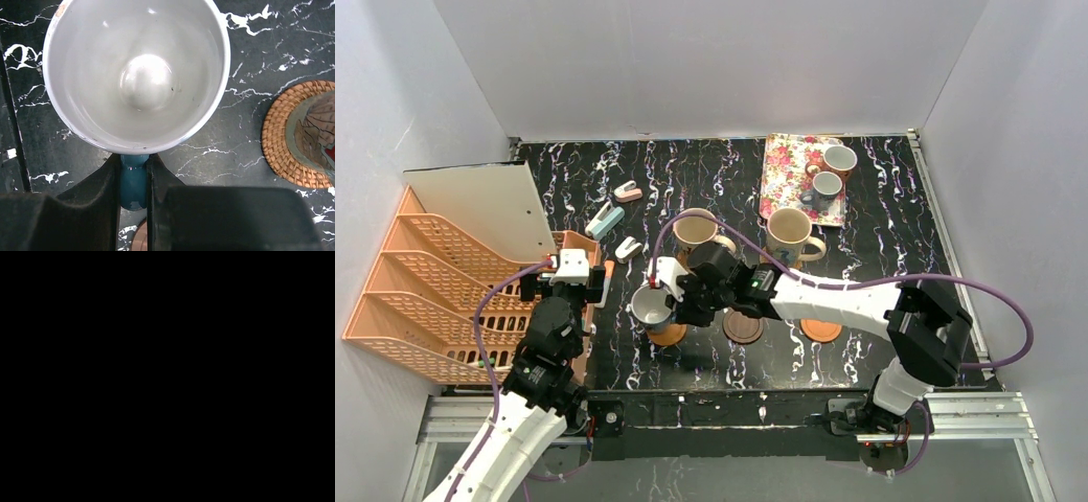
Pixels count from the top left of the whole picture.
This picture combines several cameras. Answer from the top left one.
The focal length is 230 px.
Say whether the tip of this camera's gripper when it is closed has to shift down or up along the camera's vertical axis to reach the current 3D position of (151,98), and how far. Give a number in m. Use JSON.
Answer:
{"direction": "up", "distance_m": 0.036}

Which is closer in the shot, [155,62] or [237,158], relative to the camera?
[155,62]

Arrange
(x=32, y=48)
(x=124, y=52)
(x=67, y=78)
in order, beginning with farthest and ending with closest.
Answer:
(x=32, y=48), (x=124, y=52), (x=67, y=78)

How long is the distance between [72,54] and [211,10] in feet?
0.220

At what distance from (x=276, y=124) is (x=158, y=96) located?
14.7cm

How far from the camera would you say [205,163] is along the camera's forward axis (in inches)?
9.39

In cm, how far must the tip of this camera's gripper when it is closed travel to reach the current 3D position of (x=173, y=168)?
9.8

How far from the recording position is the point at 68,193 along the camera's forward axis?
74 millimetres

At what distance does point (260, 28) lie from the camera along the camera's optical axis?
0.234m

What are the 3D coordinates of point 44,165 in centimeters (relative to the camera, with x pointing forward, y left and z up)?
(23.3, 13.4, -4.3)

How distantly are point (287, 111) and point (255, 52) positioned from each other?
66 millimetres

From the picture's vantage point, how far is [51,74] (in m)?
0.096

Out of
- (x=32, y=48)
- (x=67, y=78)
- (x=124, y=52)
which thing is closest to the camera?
(x=67, y=78)

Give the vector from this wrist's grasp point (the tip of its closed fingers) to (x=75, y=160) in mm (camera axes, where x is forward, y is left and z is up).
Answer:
(86, 77, -17)

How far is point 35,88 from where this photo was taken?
9.02 inches

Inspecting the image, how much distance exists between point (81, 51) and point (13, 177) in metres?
0.200

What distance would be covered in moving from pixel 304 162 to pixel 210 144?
0.085 metres

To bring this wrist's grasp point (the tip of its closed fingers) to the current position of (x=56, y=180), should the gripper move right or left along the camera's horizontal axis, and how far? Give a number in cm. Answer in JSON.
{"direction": "left", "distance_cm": 9.8}

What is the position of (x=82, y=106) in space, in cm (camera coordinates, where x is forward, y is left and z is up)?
(11.2, 4.3, 1.0)

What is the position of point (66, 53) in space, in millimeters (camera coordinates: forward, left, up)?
(104, 48, 34)

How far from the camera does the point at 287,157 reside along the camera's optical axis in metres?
0.235

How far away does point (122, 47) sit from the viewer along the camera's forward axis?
0.128m

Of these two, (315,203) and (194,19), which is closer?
(194,19)

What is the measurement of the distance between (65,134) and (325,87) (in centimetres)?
26.5

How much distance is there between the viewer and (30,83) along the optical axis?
229 millimetres

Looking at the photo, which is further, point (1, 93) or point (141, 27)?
point (1, 93)

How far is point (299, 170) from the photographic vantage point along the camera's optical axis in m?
0.236
